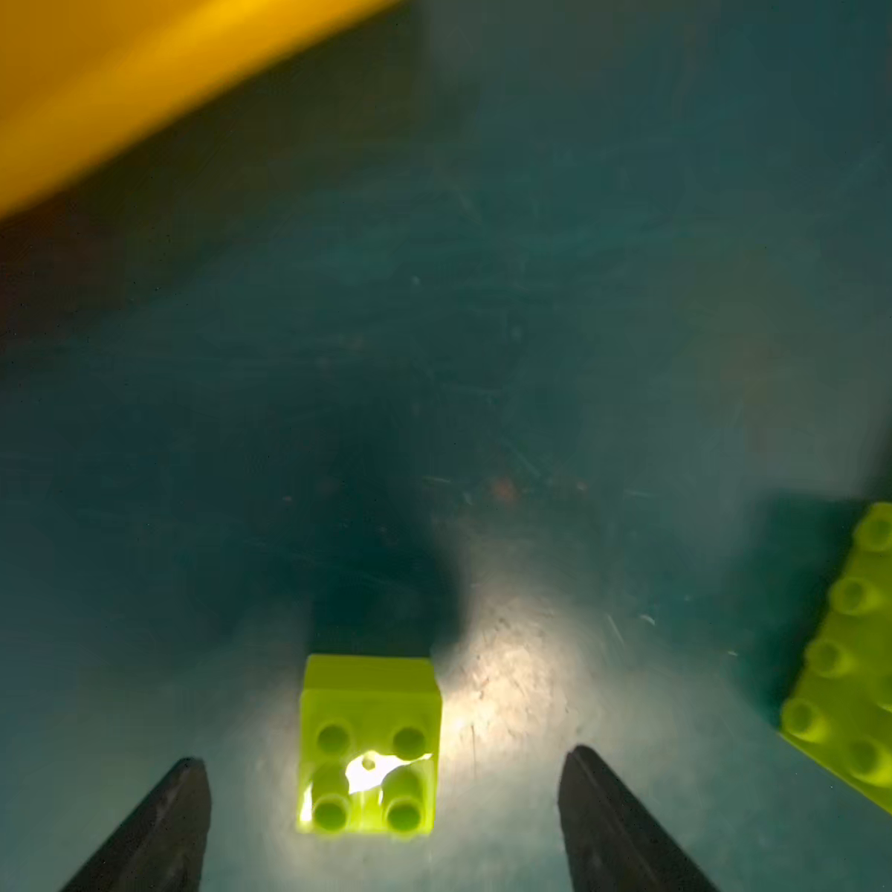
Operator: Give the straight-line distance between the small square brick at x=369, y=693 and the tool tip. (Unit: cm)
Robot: Approx. 1.1 centimeters
